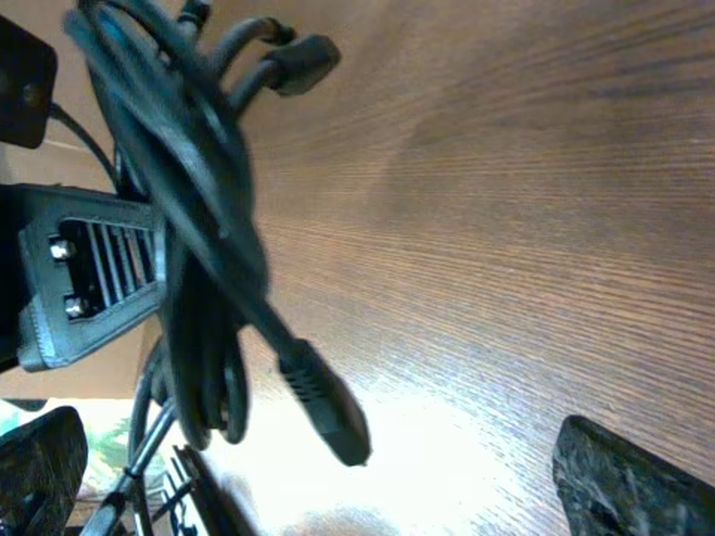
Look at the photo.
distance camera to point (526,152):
22.9cm
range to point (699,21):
17.7cm
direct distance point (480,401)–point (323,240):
18.2cm
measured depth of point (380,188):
32.0cm
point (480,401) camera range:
22.7cm
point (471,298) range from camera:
24.2cm
